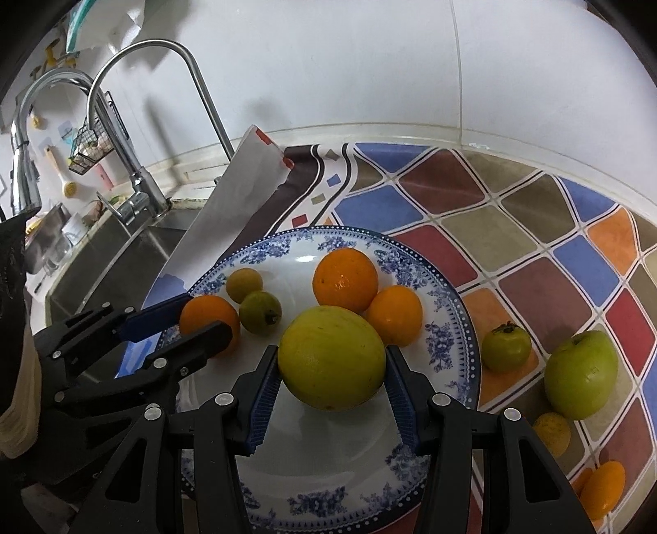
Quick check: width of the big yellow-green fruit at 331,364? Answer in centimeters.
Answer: 4.7
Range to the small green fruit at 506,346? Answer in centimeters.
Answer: 10.7
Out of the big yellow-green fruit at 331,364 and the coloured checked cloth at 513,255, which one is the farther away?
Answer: coloured checked cloth
